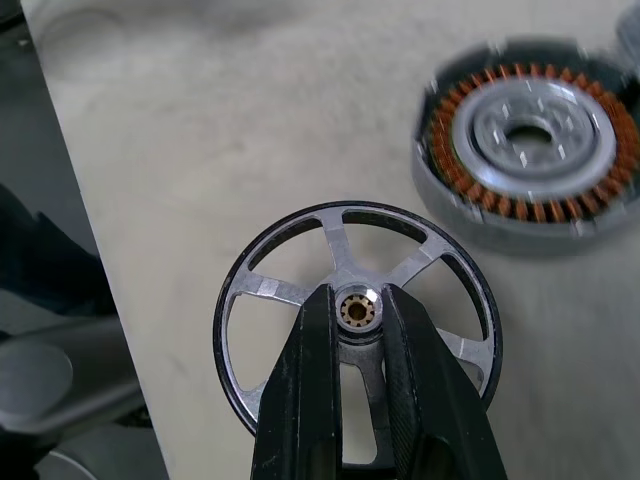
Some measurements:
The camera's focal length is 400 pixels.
The motor housing at (527, 144) is how far from the camera? -> That's 14.8cm.
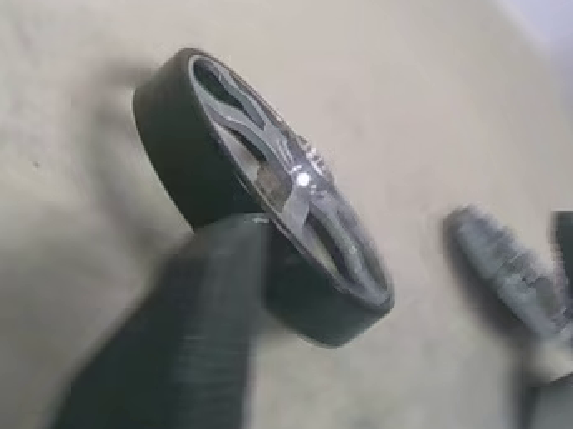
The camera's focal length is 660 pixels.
The rotor at (254, 190) is how far from the camera? -> That's 14.3cm.
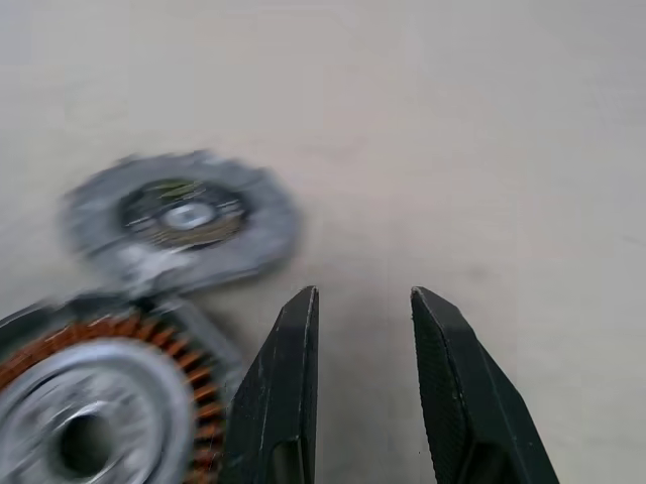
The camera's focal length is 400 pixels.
The surface at (63, 339) is how far from the camera? -> That's 11.1cm.
